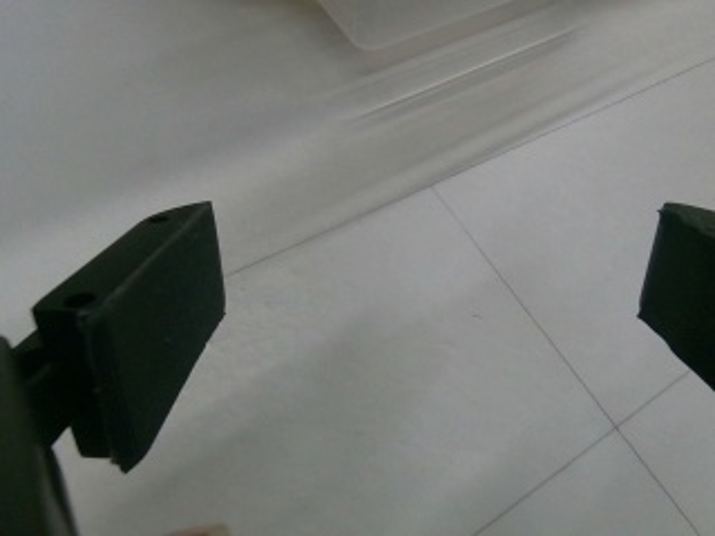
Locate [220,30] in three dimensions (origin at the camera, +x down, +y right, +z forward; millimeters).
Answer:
(-96, -55, 200)

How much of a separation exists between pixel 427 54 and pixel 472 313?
11.6 cm

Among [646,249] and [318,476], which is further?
[646,249]

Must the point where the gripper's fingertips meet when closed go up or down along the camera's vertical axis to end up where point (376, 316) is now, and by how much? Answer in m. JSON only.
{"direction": "down", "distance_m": 0.018}

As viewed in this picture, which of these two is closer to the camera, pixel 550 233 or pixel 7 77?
pixel 550 233

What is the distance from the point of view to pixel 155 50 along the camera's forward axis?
0.193 metres

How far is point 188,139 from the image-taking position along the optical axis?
0.171 metres

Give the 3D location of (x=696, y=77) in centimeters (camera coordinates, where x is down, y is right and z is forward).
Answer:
(-8.2, 14.6, 19.5)

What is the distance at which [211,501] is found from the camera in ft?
0.380

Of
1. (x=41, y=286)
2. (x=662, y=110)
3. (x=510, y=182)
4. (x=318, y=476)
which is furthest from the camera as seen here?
(x=662, y=110)

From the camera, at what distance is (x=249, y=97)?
18.2 cm

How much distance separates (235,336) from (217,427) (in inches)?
0.96

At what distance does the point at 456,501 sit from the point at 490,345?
0.042 m

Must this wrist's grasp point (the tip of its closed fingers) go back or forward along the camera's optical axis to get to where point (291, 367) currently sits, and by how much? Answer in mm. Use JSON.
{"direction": "forward", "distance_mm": 24}

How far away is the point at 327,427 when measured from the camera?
0.124 m

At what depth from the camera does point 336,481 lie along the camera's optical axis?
0.387ft

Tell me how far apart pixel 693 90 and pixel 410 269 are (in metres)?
0.153

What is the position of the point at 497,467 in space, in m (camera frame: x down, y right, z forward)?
(0.051, 0.035, 0.120)

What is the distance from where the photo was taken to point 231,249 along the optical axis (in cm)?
15.0

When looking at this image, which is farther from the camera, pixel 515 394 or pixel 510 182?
pixel 510 182

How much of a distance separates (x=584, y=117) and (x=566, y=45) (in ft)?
0.140

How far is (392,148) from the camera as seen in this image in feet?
0.560

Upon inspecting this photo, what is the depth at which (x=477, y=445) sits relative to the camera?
0.122 metres

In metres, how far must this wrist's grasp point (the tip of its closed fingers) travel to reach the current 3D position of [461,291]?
0.041

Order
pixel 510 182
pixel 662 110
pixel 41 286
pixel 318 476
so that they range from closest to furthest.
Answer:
pixel 318 476 < pixel 41 286 < pixel 510 182 < pixel 662 110

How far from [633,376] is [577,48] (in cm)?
14.5

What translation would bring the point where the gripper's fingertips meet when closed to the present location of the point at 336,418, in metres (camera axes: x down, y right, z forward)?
(0.043, -0.020, 0.018)
